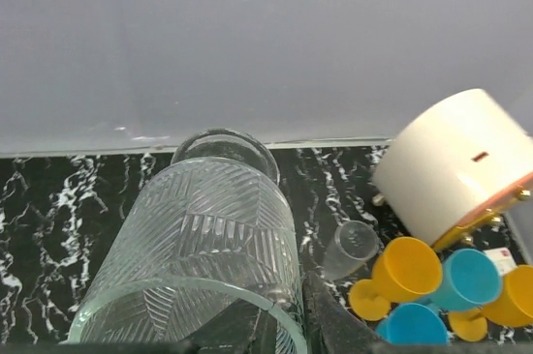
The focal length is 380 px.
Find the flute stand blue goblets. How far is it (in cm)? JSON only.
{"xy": [464, 280], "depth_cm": 56.5}
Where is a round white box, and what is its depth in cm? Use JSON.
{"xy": [462, 162], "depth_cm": 54.0}
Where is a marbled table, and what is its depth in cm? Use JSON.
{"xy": [31, 234], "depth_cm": 59.7}
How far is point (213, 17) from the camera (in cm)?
54.3
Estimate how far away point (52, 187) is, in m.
0.641
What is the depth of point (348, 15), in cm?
58.2
